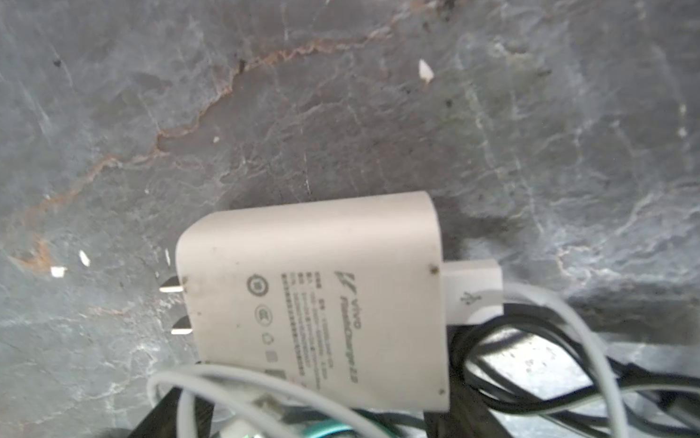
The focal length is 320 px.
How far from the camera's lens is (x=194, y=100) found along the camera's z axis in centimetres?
8.4

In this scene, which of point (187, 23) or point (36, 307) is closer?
point (187, 23)

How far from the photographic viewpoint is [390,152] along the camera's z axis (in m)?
0.084

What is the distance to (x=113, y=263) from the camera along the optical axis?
103 mm

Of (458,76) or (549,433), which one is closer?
(458,76)

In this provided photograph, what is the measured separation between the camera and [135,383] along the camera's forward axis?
119 mm

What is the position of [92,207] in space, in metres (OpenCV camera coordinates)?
(-0.086, -0.004, 0.097)

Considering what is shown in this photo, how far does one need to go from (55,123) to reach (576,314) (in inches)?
6.31

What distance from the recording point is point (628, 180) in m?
0.081

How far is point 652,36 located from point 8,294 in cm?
21.2

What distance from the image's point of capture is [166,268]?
0.333 ft

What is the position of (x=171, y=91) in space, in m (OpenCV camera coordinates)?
(-0.051, -0.034, 0.084)

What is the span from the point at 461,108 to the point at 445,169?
0.047 feet

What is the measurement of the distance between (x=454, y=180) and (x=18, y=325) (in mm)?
171

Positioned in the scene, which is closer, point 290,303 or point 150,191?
point 290,303

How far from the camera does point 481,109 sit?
3.09 inches

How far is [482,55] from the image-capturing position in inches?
2.95
